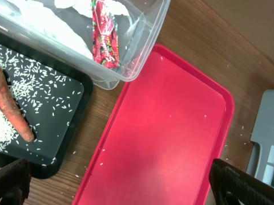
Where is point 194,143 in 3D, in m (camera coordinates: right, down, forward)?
(0.139, 0.100, 0.459)

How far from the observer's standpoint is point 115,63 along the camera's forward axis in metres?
0.366

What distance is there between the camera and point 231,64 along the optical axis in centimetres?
52.6

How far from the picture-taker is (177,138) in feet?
1.436

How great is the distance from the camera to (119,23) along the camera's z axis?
1.235 feet

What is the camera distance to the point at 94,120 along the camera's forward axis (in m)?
0.357

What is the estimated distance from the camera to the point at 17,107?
28.8 centimetres

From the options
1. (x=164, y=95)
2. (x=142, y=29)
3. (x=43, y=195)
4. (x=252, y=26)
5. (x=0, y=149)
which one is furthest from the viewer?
(x=252, y=26)

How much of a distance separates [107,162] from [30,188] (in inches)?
5.58

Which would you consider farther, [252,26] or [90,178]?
[252,26]

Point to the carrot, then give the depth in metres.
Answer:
(3, 99), 0.268 metres

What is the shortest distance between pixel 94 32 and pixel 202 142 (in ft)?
1.167

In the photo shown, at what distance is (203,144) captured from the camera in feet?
1.545

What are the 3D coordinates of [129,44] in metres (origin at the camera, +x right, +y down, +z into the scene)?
(-0.015, -0.120, 0.384)

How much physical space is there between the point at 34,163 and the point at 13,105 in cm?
10.7

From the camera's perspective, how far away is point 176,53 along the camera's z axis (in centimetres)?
44.7

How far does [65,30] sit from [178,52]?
0.260m

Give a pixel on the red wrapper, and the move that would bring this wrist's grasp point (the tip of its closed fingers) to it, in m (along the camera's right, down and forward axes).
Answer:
(104,37), offset (-0.054, -0.159, 0.255)

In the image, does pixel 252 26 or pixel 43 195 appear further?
pixel 252 26
